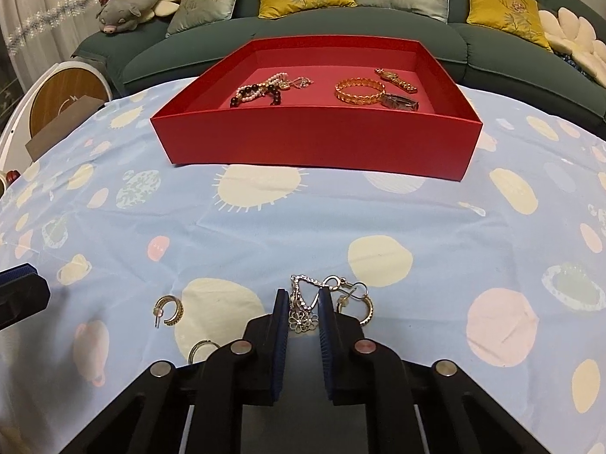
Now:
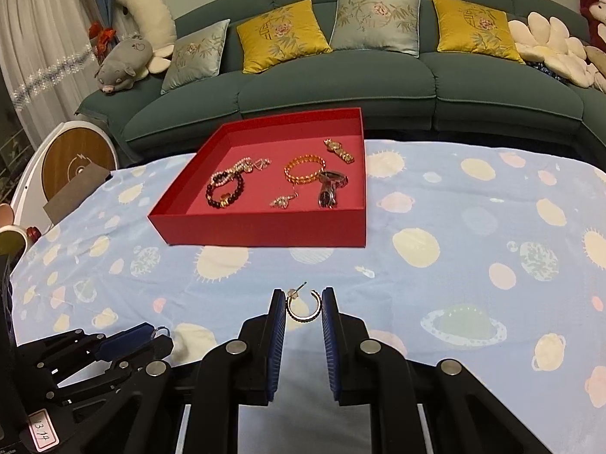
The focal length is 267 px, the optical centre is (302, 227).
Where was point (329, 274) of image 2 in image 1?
[429, 206]
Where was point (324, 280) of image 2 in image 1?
[425, 215]
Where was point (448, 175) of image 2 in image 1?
[519, 126]
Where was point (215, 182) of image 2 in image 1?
[241, 96]
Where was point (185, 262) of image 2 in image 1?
[199, 185]
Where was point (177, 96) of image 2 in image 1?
[185, 36]
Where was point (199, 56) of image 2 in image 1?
[211, 0]
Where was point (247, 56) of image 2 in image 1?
[264, 2]
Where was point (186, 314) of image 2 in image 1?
[201, 261]
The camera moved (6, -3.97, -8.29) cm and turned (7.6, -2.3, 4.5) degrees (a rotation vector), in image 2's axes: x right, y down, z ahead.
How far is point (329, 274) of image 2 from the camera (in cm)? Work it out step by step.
Same point in image 1: (429, 206)
Lens distortion: too large to triangulate
Depth by eye ≈ 23.4 cm
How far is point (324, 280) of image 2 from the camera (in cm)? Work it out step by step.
Same point in image 1: (425, 215)
Lens distortion: too large to triangulate
Depth by eye ≈ 23.0 cm
